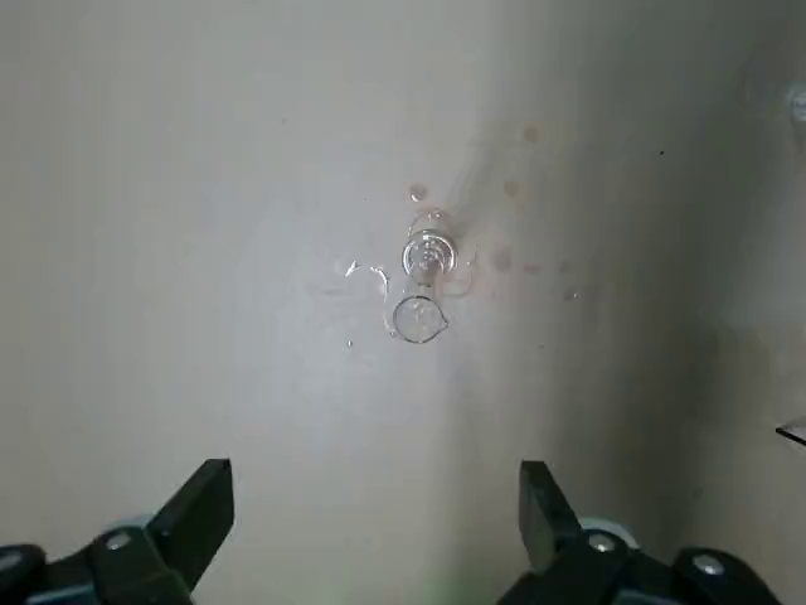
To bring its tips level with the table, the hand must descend 38.6cm.
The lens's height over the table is 52.3cm.
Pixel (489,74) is 0.0cm above the table.
